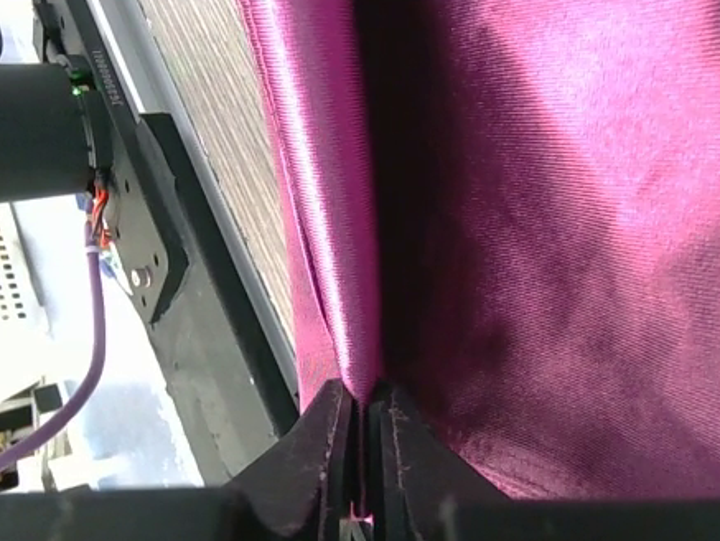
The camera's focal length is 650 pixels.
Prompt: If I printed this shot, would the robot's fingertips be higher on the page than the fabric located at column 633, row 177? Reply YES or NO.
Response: NO

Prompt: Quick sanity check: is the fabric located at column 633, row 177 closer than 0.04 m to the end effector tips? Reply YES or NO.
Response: NO

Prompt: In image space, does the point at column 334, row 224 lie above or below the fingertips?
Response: above

